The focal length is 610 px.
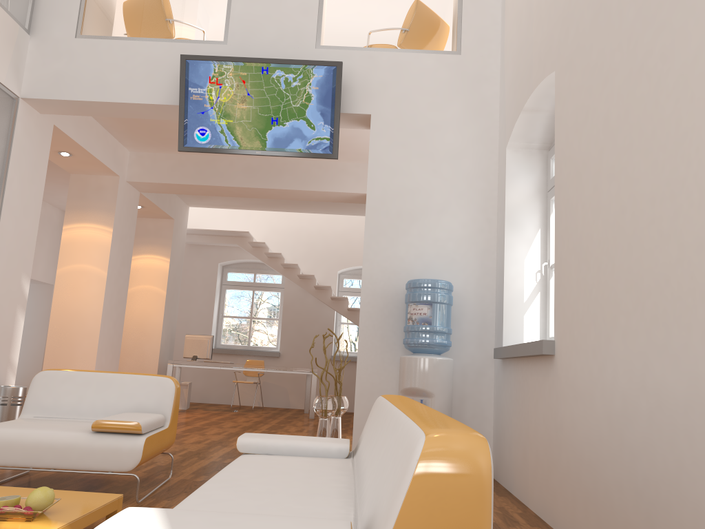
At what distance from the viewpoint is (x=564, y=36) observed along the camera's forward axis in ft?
11.6

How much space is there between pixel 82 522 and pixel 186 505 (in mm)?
904

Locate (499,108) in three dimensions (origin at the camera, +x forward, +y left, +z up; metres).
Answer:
(5.35, -1.29, 1.37)

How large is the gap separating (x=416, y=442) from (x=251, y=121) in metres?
4.39

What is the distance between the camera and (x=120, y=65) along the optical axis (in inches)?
217

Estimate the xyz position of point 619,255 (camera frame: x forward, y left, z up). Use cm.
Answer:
(257, -113, 4)

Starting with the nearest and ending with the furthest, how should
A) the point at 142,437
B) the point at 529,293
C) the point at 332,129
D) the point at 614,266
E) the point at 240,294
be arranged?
1. the point at 614,266
2. the point at 142,437
3. the point at 529,293
4. the point at 332,129
5. the point at 240,294

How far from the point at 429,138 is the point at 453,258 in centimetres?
108

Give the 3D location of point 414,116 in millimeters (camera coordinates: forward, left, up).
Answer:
(5362, -541, 1297)

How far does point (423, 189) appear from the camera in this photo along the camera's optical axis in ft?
17.2

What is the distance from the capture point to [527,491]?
3.80 meters

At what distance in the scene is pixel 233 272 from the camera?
12.0 meters

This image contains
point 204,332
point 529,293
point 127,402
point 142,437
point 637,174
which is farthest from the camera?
point 204,332

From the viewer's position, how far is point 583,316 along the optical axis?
2.97m

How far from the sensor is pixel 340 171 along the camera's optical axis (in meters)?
7.85

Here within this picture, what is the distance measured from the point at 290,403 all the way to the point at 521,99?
805 cm

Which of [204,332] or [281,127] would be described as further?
[204,332]

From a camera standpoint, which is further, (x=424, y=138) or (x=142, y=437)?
(x=424, y=138)

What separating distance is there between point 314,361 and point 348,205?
3.18 m

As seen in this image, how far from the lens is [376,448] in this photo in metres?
2.03

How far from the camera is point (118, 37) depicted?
556cm

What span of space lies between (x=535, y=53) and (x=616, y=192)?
1.91m

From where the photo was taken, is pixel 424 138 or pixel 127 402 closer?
pixel 127 402
